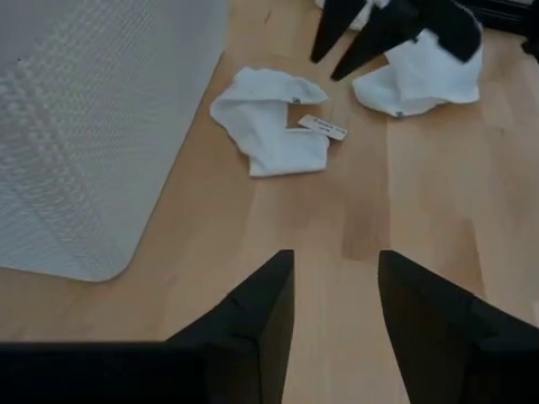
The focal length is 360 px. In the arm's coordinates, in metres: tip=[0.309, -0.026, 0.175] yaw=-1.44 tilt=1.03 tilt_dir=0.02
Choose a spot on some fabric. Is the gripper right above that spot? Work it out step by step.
Fabric: pixel (285, 150)
Where the gripper would land: (274, 391)
Error right in the image ≈ -0.002 m
Error up in the image ≈ 0.207 m
Image right, in the arm's axes = (cos(yaw), sin(yaw)) = (cos(-1.44), sin(-1.44)) = (0.130, -0.991)
Image up, in the arm's axes = (-sin(yaw), cos(yaw)) = (0.991, 0.130)
Move = error right * image right + error up * image up = -0.002 * (0.130, -0.991) + 0.207 * (0.991, 0.130) = (0.205, 0.029) m
Goal = tip + move = (0.309, -0.026) + (0.205, 0.029) = (0.514, 0.003) m
Distance to move = sqrt(0.205^2 + 0.029^2) = 0.207 m
Lined up (within 0.02 m)? 0.207 >= 0.02, so no
